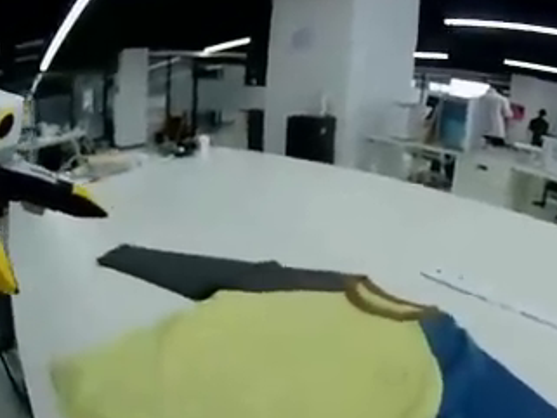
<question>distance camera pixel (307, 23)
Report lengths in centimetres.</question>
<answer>307.9</answer>
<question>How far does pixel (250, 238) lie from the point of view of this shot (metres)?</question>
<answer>0.717</answer>
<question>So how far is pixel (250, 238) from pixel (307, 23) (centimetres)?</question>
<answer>296.3</answer>
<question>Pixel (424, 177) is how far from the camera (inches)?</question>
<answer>156.7</answer>
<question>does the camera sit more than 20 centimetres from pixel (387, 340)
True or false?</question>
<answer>True.</answer>
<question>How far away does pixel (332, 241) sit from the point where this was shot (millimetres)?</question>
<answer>696</answer>
